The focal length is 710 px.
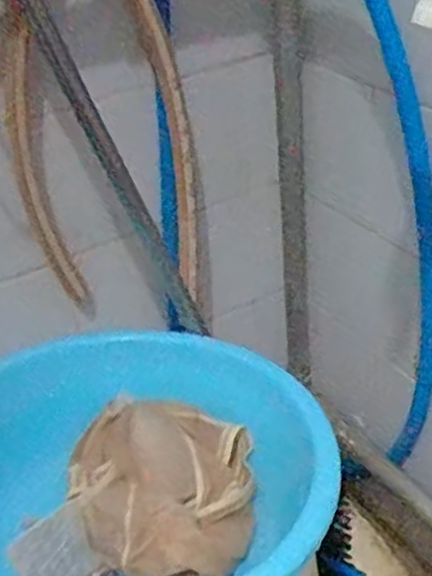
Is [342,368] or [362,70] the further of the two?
[342,368]

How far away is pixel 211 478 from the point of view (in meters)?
0.63

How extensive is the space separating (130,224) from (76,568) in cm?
34.3

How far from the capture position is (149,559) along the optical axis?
1.821ft

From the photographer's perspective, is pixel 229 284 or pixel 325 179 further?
pixel 229 284

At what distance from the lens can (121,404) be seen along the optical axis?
0.69m

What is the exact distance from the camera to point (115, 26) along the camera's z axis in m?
0.65

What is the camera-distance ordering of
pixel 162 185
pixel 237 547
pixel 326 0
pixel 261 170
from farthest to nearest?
pixel 261 170 > pixel 162 185 > pixel 326 0 > pixel 237 547

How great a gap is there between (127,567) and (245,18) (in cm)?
54.0

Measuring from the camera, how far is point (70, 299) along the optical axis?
77.4 cm

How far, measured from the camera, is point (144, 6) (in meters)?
0.66

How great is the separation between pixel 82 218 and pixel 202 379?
7.93 inches

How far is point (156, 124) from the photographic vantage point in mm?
712

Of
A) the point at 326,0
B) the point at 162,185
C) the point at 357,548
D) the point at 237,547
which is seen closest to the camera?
the point at 237,547

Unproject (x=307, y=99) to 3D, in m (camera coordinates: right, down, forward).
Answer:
(0.093, -0.192, 0.729)

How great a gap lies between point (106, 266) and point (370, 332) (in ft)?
1.08

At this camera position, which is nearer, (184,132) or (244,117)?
(184,132)

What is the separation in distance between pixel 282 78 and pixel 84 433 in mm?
395

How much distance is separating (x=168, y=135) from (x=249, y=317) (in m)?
0.28

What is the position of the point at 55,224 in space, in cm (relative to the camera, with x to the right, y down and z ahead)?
(-15.7, -6.3, 70.9)

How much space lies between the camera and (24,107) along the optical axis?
0.63 meters

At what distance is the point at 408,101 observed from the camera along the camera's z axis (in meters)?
0.59

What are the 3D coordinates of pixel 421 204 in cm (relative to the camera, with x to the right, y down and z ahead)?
(18.3, -7.4, 63.5)
